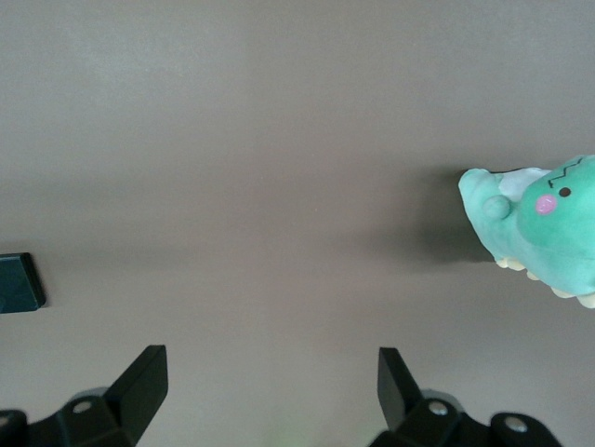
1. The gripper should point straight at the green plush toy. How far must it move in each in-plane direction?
Right 222 mm; up 50 mm
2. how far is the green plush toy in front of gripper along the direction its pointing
About 162 mm
